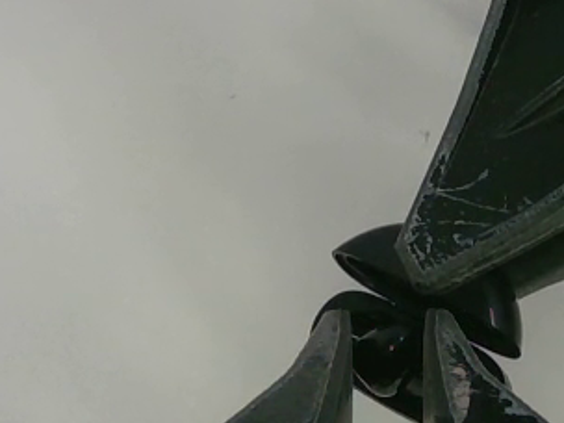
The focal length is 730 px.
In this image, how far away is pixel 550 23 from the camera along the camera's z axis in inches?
6.06

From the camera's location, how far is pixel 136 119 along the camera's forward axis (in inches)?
15.96

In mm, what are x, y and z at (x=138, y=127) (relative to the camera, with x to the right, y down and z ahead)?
(-74, -45, 403)

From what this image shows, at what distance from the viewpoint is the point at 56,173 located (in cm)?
39.9

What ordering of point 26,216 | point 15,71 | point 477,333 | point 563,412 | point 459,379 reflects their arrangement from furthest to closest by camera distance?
point 15,71 → point 26,216 → point 563,412 → point 477,333 → point 459,379

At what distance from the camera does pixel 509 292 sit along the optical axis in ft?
0.469

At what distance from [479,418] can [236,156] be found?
0.300 meters

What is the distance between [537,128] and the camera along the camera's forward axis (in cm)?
14.5

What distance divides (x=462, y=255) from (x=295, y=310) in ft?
0.640

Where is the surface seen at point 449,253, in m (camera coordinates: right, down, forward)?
(0.033, 0.008, 0.140)

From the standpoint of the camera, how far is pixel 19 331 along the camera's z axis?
1.170ft

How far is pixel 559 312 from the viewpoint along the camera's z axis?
0.298 m

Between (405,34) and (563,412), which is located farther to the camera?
(405,34)

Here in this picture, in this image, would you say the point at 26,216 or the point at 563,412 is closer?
the point at 563,412

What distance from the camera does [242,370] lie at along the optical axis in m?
0.320

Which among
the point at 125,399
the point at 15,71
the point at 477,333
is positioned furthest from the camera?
the point at 15,71

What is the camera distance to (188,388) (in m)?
0.322

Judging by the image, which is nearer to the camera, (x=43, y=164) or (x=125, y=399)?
(x=125, y=399)

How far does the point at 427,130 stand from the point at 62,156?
0.192 metres

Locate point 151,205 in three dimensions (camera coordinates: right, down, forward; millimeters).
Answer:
(-63, -3, 375)

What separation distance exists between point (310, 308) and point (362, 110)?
11.1cm

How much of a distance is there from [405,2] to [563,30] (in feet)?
0.872

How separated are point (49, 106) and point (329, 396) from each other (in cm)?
36.0
